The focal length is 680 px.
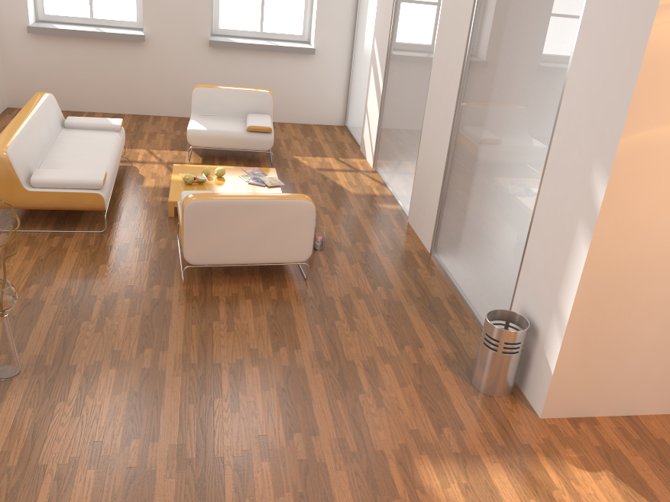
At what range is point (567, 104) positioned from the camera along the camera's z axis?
3.57m

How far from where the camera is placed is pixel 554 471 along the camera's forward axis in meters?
3.39

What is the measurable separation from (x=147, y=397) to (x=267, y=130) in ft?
13.7

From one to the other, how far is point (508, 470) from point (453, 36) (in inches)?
131

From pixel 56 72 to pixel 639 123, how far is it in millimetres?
7340

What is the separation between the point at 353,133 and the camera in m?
8.80

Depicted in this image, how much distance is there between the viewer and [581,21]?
3.45 metres

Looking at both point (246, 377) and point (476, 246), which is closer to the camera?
point (246, 377)

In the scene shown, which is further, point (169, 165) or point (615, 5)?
point (169, 165)

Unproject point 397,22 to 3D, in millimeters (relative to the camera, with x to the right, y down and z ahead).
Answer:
(630, -2300, 6847)

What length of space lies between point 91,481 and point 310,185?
4333 millimetres

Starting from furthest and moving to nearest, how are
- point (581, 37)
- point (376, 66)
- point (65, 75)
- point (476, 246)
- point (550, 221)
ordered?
1. point (65, 75)
2. point (376, 66)
3. point (476, 246)
4. point (550, 221)
5. point (581, 37)

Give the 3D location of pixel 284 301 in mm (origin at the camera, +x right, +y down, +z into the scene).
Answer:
(-350, 353, 4704)

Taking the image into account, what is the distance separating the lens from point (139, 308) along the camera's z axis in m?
4.44

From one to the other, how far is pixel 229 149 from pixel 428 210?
255 centimetres

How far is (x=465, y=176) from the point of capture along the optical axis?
196 inches

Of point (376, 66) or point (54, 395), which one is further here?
point (376, 66)

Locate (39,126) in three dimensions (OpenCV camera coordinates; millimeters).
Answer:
(-2592, -1095, 5980)

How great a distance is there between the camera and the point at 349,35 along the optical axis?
8.78 m

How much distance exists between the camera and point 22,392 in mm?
3556

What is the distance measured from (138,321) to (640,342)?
2.97m

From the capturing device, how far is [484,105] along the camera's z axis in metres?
4.67

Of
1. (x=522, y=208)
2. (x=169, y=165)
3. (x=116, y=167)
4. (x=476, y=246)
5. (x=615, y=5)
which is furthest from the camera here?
(x=169, y=165)
